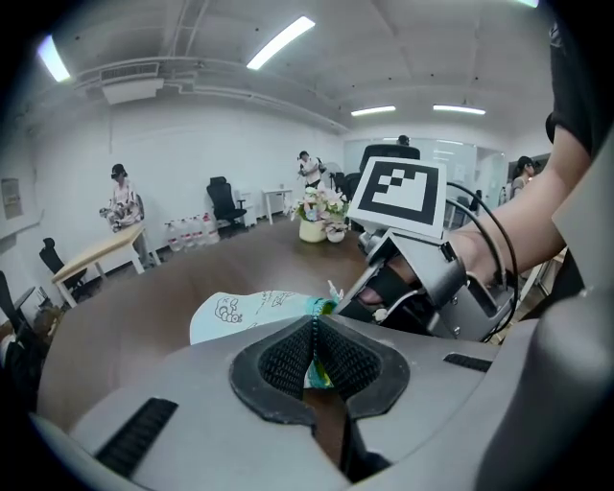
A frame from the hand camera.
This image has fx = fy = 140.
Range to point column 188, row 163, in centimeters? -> 201.3 cm
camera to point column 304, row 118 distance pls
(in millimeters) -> 3531 mm
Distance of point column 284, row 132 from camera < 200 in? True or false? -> true
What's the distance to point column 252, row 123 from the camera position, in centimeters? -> 261.0 cm
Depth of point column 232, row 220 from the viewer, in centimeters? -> 268.0 cm
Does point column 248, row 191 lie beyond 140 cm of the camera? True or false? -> true
